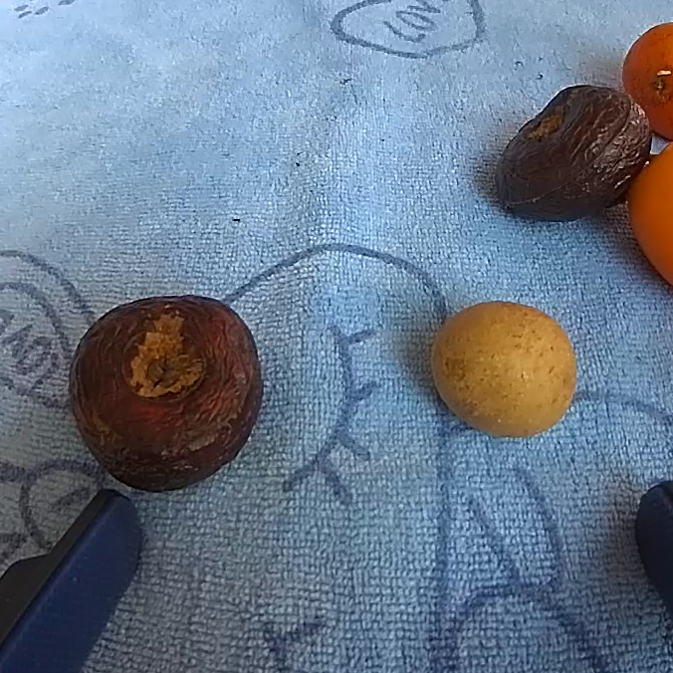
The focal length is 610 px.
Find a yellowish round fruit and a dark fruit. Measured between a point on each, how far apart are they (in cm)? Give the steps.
Yellowish round fruit: at (502, 360), depth ≈ 10.7 cm
Dark fruit: at (164, 387), depth ≈ 10.4 cm
Gap in the image plane ≈ 6.0 cm
Depth gap = 10.7 − 10.4 = 0.3 cm
Straight-line distance = √(gap in the image plane² + depth gap²) = √(6.0² + 0.3²) = 6.0 cm
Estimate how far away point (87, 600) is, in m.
0.083
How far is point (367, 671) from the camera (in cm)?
9.0
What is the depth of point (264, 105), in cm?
18.2
